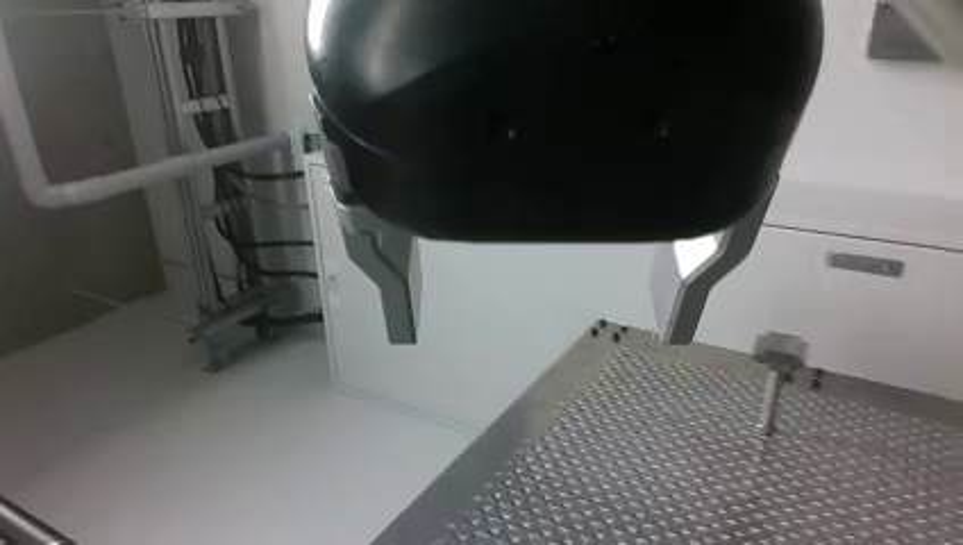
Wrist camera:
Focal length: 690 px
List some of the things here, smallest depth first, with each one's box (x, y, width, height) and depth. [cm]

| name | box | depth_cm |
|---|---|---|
| white cabinet | [697, 227, 266, 173] | 116.5 |
| white cabinet | [309, 177, 345, 252] | 165.7 |
| white pipe | [0, 25, 291, 184] | 176.1 |
| metal cable rack | [2, 0, 293, 372] | 226.8 |

